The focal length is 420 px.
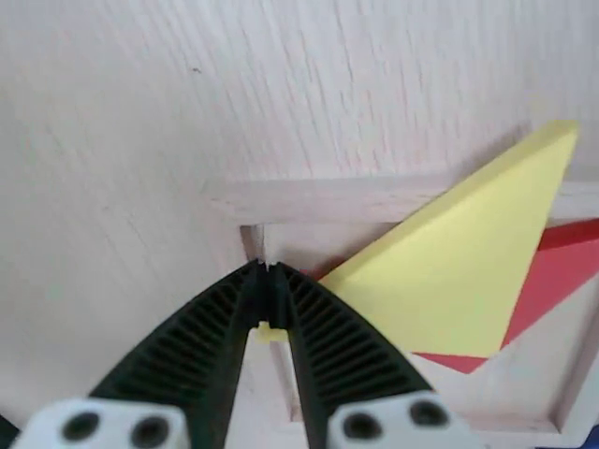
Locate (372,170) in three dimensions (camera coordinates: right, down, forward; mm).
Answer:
(21, -13, 113)

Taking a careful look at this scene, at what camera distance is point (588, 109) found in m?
0.099

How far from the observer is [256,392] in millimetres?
173

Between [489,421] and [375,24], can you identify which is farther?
[489,421]

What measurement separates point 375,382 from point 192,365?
38 millimetres

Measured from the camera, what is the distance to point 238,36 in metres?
0.097

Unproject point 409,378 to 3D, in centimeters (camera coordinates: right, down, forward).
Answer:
(2.3, 3.2, 8.5)

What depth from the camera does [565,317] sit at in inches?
5.30

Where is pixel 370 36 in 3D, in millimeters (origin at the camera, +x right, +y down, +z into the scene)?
(17, -41, 95)

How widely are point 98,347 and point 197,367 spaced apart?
0.327 feet

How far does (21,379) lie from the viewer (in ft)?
0.614

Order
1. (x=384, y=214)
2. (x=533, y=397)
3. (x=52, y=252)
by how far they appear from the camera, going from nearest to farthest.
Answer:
(x=384, y=214) → (x=52, y=252) → (x=533, y=397)

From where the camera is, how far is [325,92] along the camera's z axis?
10.2 cm

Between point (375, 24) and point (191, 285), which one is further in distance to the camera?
point (191, 285)

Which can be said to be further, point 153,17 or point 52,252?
point 52,252

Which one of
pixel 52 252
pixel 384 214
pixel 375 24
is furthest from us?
pixel 52 252

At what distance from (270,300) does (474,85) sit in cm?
7.6

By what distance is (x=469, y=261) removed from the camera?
0.113m

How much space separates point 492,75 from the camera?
0.318ft

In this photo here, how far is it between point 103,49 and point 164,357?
0.238 feet

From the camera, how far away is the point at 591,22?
8.9 cm

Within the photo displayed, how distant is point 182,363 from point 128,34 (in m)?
0.075

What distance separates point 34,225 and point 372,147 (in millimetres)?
107
